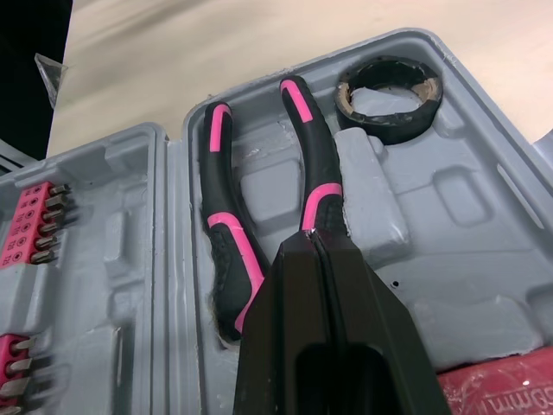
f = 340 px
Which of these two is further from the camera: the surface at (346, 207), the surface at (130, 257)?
The surface at (130, 257).
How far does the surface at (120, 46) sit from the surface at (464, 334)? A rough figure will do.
0.29 metres.
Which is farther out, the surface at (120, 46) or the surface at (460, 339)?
The surface at (120, 46).
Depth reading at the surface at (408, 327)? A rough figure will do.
0.06 metres.
